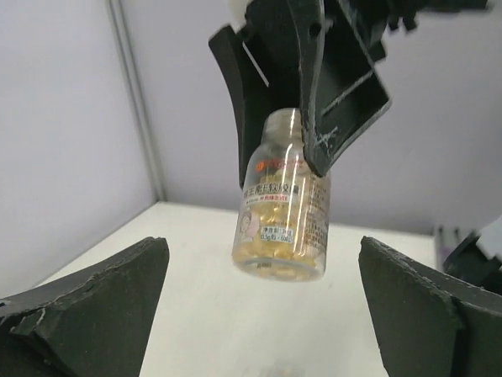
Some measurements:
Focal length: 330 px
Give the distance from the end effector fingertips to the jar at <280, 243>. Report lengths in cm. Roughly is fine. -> 1 cm.
